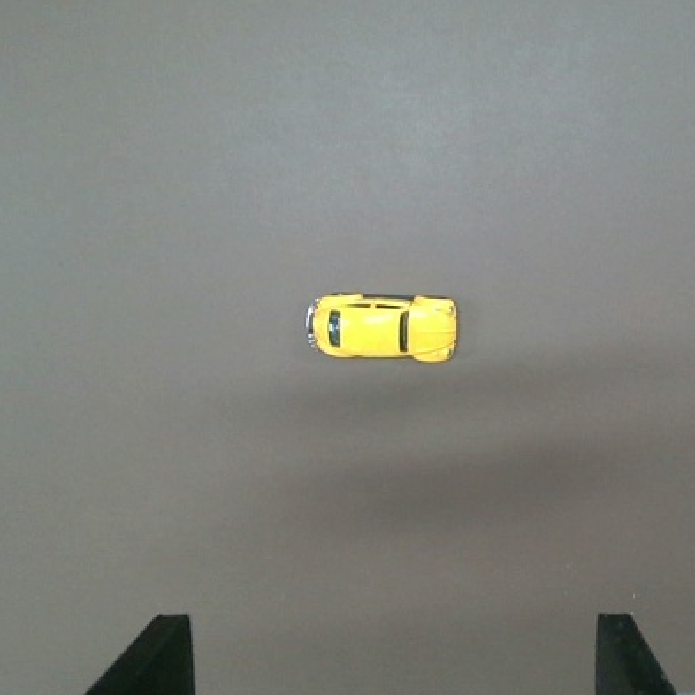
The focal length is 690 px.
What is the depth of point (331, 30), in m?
0.470
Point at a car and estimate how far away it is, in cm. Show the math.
Position in the image: (351, 326)
Opposite edges: (306, 323), (456, 330)
Size in pixels = √((456 - 306)² + (330 - 323)²) = 150 px
Real size ≈ 10.9 cm
Depth = focal length × real size / size in pixels = 690 × 10.9 / 150 = 50.1 cm
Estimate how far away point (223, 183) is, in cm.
49.3
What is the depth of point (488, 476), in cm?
54.0
